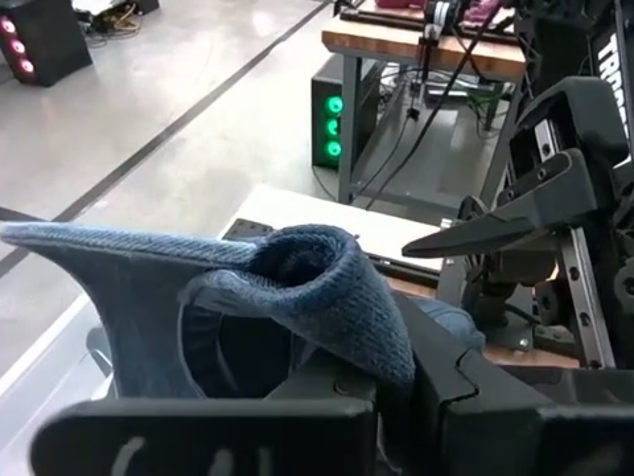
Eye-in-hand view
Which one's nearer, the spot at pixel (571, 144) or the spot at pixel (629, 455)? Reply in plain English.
Pretty sure it's the spot at pixel (629, 455).
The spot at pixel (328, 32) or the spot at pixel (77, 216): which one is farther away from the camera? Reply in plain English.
The spot at pixel (77, 216).
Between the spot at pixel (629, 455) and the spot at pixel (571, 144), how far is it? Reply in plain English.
Looks like 19.1 cm.
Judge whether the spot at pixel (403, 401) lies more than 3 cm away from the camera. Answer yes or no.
Yes.
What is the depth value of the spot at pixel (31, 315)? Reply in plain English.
Around 161.2 cm.
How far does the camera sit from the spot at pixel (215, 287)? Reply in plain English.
Approximately 8.7 cm.
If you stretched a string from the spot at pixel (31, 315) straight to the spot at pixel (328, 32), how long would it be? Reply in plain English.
144.6 cm or so.
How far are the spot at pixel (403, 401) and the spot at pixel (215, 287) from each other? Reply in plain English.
Best guess: 4.2 cm.
